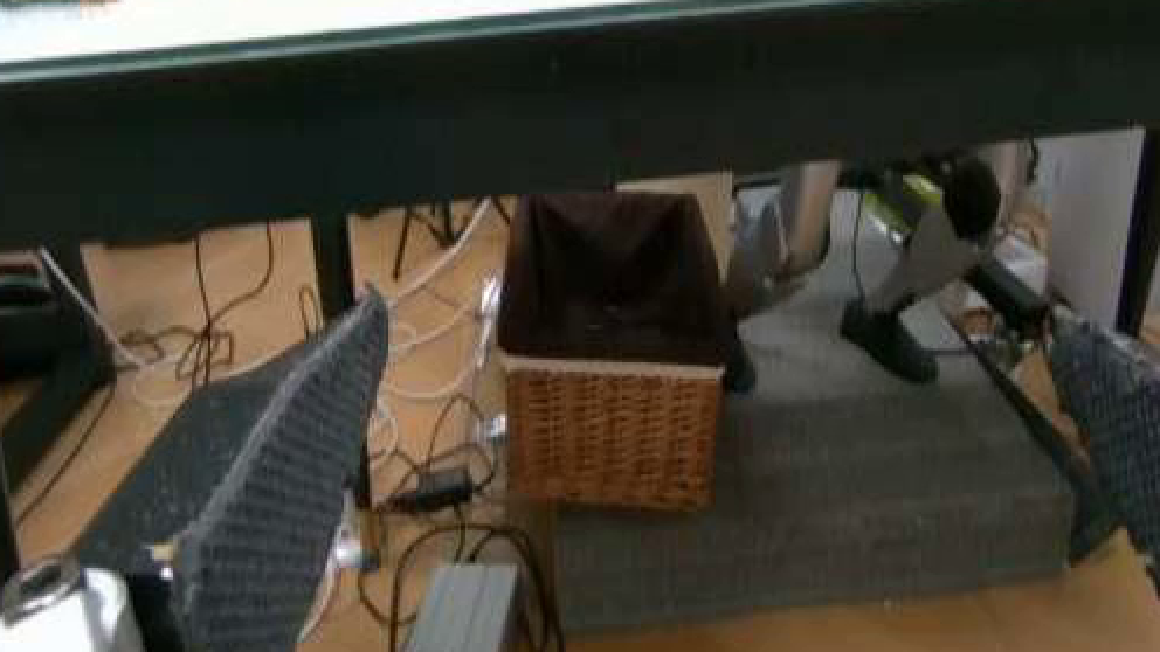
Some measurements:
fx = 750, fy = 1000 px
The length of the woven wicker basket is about 28.7 cm.
